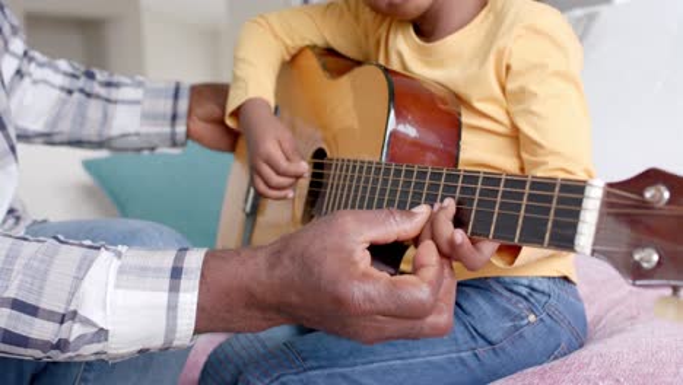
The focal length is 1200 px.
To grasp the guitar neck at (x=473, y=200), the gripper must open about 45 millimeters.
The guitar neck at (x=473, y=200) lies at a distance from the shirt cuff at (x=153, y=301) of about 262 millimeters.
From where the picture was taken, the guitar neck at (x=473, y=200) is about 943 millimeters away.
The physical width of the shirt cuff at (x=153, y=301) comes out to 95 millimeters.
